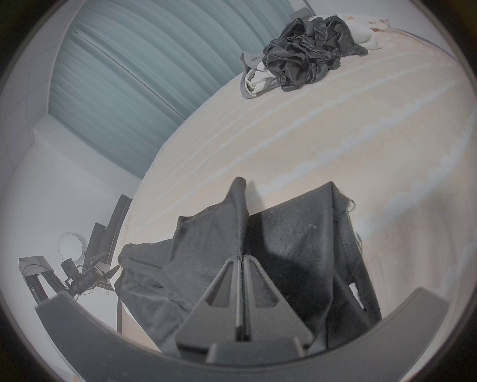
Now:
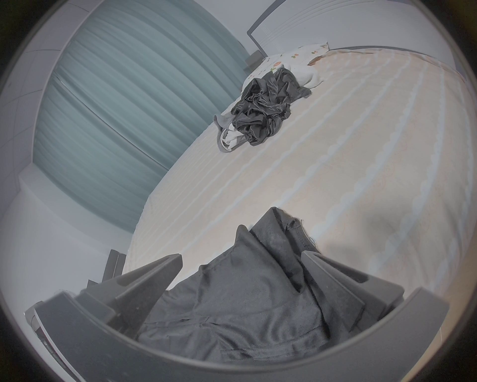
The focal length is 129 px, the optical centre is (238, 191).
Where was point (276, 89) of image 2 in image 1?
[326, 36]
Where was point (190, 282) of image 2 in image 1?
[172, 243]
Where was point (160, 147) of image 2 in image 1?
[181, 95]
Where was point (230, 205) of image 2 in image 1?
[239, 157]
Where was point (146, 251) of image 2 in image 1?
[147, 199]
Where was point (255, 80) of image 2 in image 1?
[299, 20]
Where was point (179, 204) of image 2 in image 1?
[186, 152]
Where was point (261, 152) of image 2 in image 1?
[295, 99]
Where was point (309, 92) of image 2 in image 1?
[365, 52]
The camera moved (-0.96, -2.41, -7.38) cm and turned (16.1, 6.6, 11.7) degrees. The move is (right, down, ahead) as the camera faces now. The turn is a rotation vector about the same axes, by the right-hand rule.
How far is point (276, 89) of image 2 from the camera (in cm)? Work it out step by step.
Same point in image 1: (326, 36)
Lens distortion: too large to triangulate
Estimated depth ~ 33.0 cm
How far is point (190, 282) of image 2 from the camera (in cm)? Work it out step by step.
Same point in image 1: (172, 243)
Lens distortion: too large to triangulate
Estimated depth ~ 22.3 cm
